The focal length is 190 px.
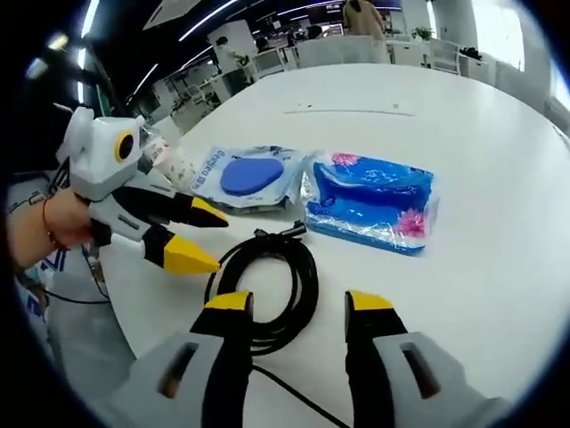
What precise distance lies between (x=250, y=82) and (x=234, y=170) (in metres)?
3.744

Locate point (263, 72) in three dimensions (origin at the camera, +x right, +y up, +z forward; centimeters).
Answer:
(-49.2, 205.6, 228.9)

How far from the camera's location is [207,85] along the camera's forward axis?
10.880 ft

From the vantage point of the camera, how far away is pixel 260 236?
0.605ft

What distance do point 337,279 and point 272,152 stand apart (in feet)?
0.734

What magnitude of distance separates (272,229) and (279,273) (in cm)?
5.3

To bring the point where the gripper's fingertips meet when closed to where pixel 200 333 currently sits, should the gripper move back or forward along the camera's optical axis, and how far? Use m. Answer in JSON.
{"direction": "back", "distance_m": 0.069}

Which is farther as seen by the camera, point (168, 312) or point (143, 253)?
point (168, 312)

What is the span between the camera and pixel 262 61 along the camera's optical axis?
84.85 inches

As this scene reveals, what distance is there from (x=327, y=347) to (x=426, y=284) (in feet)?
0.325

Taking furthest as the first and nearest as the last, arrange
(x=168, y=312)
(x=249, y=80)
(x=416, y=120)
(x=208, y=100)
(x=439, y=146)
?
(x=208, y=100) > (x=249, y=80) > (x=416, y=120) > (x=439, y=146) > (x=168, y=312)

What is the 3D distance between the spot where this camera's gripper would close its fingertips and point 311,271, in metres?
0.025

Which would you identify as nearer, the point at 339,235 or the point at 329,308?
the point at 329,308

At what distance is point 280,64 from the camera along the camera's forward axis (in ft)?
7.095

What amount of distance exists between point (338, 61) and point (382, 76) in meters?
0.498

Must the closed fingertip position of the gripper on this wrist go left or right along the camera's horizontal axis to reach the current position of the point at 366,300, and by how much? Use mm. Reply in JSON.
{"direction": "right", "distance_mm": 28}

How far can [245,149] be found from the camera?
318mm

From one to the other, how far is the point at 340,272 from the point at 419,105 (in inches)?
15.40

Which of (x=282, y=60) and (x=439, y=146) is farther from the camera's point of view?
(x=282, y=60)

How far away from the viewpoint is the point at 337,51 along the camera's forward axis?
2.471ft

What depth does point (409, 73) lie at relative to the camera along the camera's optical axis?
0.467 metres

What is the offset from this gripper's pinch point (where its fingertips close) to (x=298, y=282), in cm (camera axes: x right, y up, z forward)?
(-0.8, -1.3, 3.5)

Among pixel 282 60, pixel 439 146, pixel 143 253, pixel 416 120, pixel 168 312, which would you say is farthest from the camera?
pixel 282 60

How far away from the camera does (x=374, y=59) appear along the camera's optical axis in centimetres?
172.3

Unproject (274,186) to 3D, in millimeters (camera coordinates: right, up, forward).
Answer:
(-27, 27, 240)

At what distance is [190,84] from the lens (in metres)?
3.645

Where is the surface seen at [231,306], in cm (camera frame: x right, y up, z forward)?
(-3.3, -5.1, 8.3)
